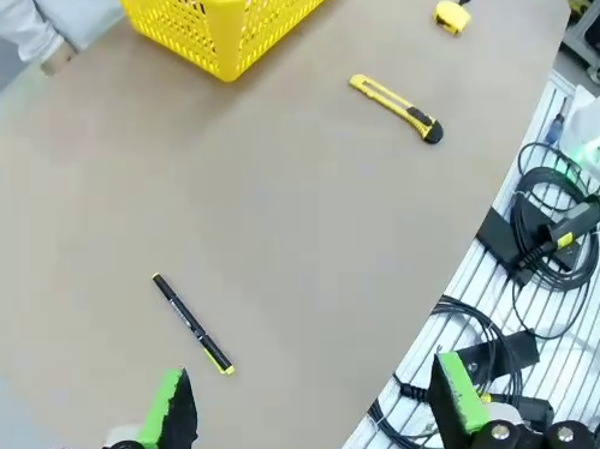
Q1. which one is more distant the pen at (x=192, y=324) or the spot at pixel (x=492, y=72)
A1. spot at pixel (x=492, y=72)

Q2. Between the spot at pixel (x=476, y=82) and the spot at pixel (x=159, y=148), which is further from where the shot was taken?
A2. spot at pixel (x=476, y=82)

Q3. Where along the depth axis is the spot at pixel (x=518, y=377), counting from the camera? (Unit: inches) A rough figure will do.
A3. 23

Q4. What's the camera depth reading for the spot at pixel (x=482, y=396)? (Unit: inches) A rough figure will do.
A4. 22

Q5. What's the camera's distance to the spot at pixel (x=331, y=75)? (Unit: inches) A rough figure will do.
A5. 23

Q6. Would the spot at pixel (x=477, y=317) be more than 35 inches from the camera in this shot?
A6. no

Q7. How far apart, point to point, are the spot at pixel (x=476, y=82) and the pen at (x=192, y=324)? (Unit: inches) A rough figure will do.
A7. 21

